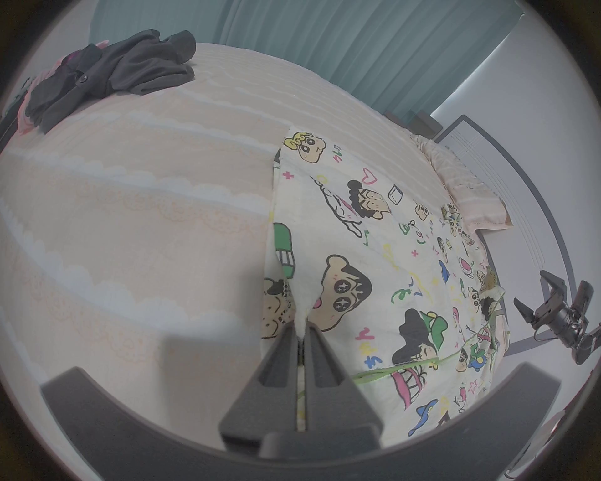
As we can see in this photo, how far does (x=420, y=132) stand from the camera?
1.028 meters

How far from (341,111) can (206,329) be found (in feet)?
1.607

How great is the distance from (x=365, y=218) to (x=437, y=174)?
2.601 ft

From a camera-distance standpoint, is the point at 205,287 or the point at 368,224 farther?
the point at 368,224

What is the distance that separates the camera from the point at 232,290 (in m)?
0.078

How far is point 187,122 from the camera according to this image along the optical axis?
4.70 inches

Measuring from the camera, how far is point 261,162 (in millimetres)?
130

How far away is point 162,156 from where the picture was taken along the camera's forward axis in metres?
0.094

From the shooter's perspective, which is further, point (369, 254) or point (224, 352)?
point (369, 254)

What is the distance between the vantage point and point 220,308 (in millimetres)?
71

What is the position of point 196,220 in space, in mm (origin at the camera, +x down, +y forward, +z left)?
(-12, 86, 61)

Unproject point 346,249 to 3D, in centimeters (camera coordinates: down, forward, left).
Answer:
(0.6, 11.4, -3.4)

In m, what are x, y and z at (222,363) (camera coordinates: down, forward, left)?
(0.057, 0.060, 0.036)

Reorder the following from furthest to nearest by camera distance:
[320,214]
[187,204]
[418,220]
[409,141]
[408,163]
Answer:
[409,141]
[408,163]
[418,220]
[320,214]
[187,204]

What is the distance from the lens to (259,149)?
0.138 meters

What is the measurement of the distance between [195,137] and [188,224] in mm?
94

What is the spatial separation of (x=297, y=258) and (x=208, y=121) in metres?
0.168

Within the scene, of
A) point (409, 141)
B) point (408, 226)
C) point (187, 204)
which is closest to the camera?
point (187, 204)

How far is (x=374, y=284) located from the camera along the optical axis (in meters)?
0.111

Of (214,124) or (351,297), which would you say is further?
(214,124)

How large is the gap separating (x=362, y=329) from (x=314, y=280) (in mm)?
48

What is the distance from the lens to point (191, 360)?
56 mm

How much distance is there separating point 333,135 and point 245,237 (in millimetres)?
227
